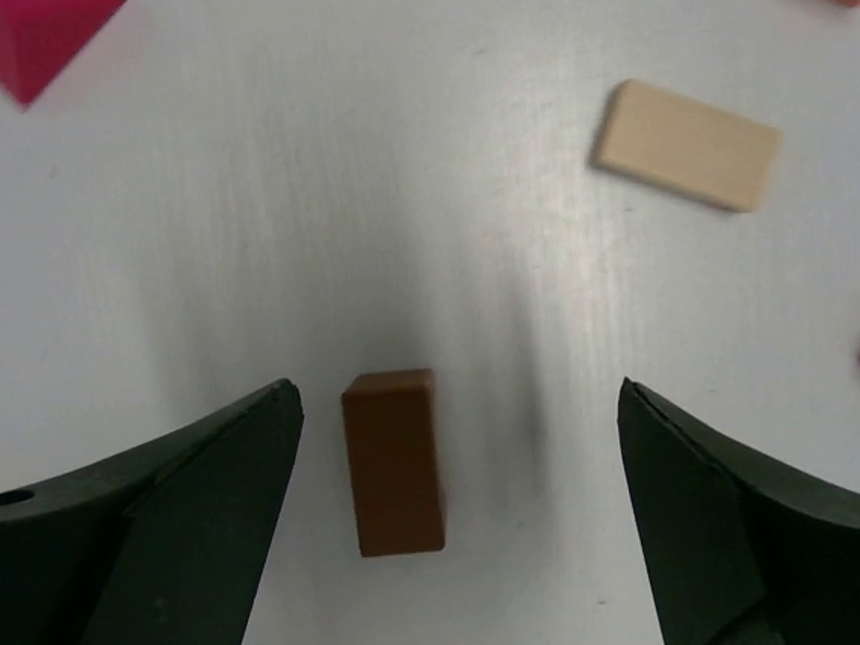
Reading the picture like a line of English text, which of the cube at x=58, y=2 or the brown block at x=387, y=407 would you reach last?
The brown block.
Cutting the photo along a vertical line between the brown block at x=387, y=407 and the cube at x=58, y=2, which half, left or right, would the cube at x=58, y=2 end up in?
Left.
